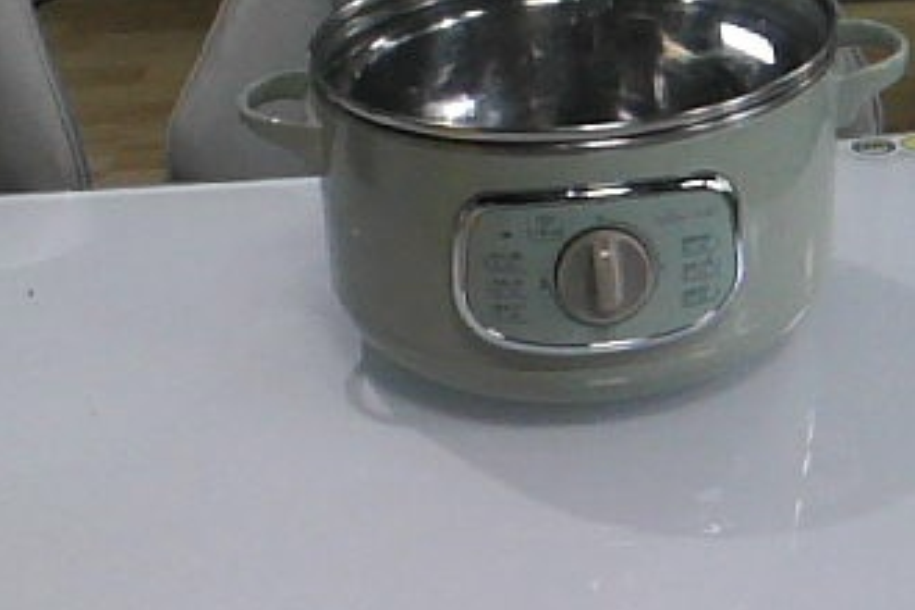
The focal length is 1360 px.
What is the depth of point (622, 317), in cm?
55.8
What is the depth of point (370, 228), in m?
0.591
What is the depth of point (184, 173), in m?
0.910
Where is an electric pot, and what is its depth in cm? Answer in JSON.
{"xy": [572, 145], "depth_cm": 53.0}
